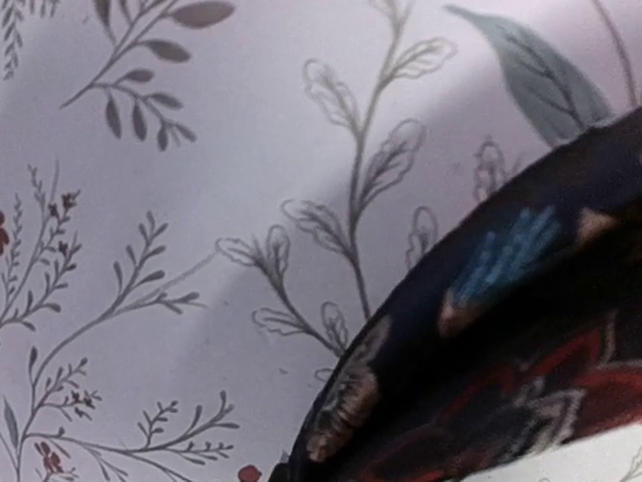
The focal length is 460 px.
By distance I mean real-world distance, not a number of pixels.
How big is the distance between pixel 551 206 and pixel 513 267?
1.1cm

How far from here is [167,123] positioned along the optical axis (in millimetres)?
89

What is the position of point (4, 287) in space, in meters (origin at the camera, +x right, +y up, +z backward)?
(-0.100, -0.015, -0.123)

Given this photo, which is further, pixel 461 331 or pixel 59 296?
pixel 59 296

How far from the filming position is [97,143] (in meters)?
0.10

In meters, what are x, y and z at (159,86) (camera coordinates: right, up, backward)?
(-0.033, 0.032, -0.088)

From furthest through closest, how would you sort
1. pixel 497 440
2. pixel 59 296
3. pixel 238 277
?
1. pixel 59 296
2. pixel 238 277
3. pixel 497 440

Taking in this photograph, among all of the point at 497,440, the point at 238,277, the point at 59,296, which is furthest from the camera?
the point at 59,296

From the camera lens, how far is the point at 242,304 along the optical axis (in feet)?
0.31

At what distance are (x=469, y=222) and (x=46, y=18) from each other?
0.11m

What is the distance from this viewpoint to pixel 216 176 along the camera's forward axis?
0.292ft

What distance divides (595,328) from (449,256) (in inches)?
1.05

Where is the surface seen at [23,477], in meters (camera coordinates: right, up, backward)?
(-0.133, -0.106, -0.159)

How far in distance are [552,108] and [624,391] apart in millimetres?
46

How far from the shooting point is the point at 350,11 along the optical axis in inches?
2.88

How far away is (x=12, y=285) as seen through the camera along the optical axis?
0.396ft

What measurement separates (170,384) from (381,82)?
0.282 feet

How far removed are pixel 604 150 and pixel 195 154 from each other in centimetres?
7.4

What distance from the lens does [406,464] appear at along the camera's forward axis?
7.1 cm

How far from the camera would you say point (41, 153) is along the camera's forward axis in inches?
4.05

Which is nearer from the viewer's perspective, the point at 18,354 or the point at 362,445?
the point at 362,445

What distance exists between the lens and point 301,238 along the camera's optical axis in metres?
0.09

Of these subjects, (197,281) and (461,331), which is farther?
(197,281)
